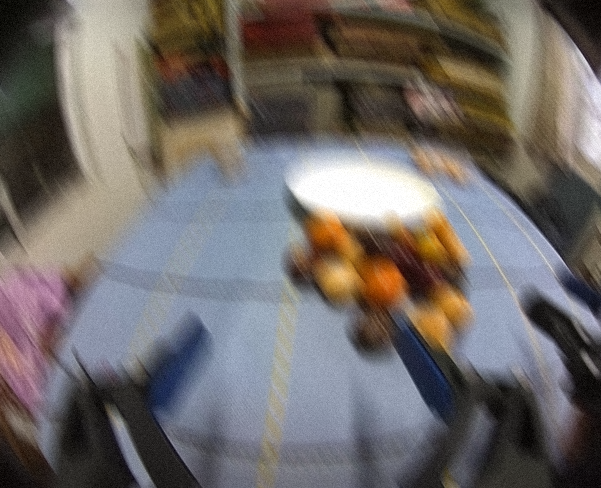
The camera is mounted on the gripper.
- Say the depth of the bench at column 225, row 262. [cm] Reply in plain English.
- About 28.6 cm from the camera.
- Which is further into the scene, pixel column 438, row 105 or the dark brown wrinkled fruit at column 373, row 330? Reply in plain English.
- That would be pixel column 438, row 105.
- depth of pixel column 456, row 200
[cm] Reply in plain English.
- It's about 39.6 cm away.
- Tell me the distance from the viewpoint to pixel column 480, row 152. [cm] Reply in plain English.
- It's roughly 111.9 cm from the lens.
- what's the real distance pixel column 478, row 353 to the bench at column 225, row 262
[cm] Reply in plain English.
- I'd say 31.6 cm.
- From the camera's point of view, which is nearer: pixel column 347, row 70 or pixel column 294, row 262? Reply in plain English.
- Closer: pixel column 294, row 262
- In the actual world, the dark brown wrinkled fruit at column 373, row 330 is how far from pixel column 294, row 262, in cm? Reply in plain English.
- Roughly 11.3 cm.
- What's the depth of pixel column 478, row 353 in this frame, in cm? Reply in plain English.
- 17.0 cm, roughly.
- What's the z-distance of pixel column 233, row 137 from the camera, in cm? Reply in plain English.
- Looks like 45.9 cm.
